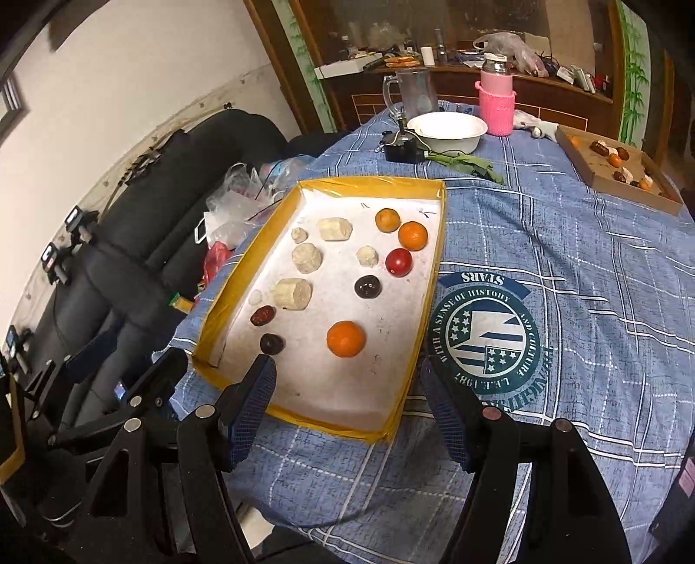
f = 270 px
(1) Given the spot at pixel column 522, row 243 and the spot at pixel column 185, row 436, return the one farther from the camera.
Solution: That's the spot at pixel column 522, row 243.
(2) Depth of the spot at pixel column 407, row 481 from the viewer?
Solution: 17.2 cm or so.
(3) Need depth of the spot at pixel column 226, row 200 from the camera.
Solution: About 79.6 cm.
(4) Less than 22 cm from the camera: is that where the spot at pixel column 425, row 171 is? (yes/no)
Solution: no
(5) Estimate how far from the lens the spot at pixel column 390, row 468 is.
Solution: Somewhere near 18.2 cm.
